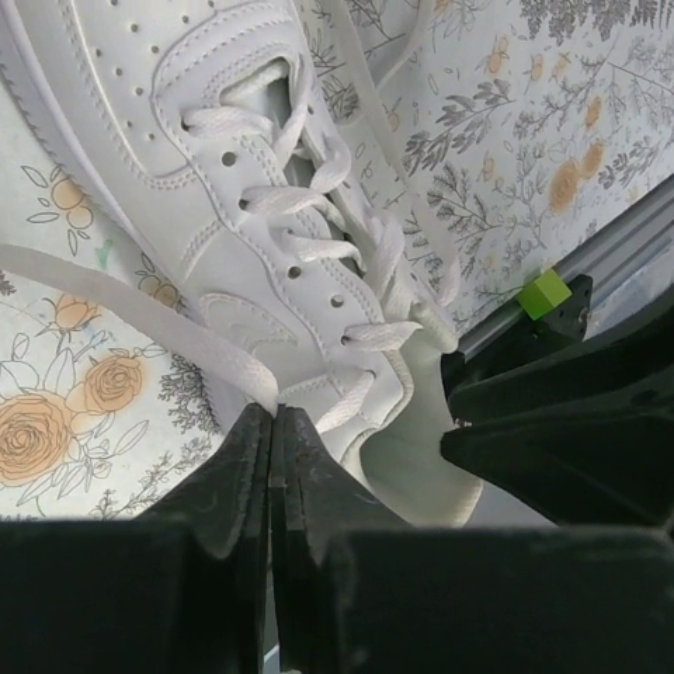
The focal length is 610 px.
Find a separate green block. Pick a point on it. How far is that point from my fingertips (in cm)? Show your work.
Where the fingertips would meet: at (279, 419), depth ~ 14.9 cm
Separate green block: at (546, 291), depth ~ 45.7 cm
Ahead = object depth - fingertip depth = 45.7 - 14.9 = 30.8 cm
Right of the fingertips ~ 19.9 cm
Down from the fingertips ~ -5.8 cm
Straight-line distance = sqrt(ahead**2 + right**2 + down**2) = sqrt(30.8**2 + 19.9**2 + (-5.8)**2) = 37.1 cm
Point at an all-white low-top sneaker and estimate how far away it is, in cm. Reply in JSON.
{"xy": [167, 94], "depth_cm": 16.2}
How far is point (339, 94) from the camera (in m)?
0.28
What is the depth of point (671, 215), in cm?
61.4
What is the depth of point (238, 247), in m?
0.18
